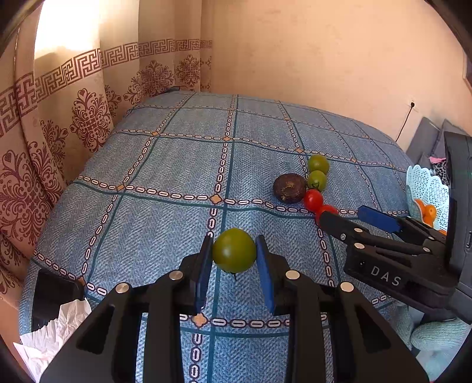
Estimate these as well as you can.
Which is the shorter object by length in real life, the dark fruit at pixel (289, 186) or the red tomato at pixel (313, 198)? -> red tomato
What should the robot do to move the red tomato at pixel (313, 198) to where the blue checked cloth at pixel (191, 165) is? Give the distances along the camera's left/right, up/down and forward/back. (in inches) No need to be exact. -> 6 to the left, 2 up and 2 forward
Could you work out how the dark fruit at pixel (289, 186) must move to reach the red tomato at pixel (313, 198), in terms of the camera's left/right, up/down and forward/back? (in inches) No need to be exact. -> 1 to the right, 1 down and 0 back
